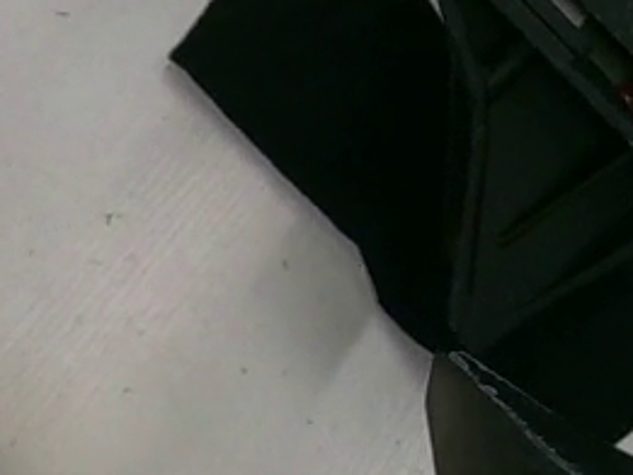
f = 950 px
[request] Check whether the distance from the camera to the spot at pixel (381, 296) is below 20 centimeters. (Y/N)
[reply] N.
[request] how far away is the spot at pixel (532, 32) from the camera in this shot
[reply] 24.5 centimeters.
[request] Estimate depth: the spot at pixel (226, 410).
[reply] 34.6 centimeters.
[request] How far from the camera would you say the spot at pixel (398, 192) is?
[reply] 38.2 centimeters.
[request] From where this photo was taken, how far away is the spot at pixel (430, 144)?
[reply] 39.0 centimeters.
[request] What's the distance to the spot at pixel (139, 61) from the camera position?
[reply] 37.7 centimeters.
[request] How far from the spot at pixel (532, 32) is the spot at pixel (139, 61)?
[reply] 18.3 centimeters.
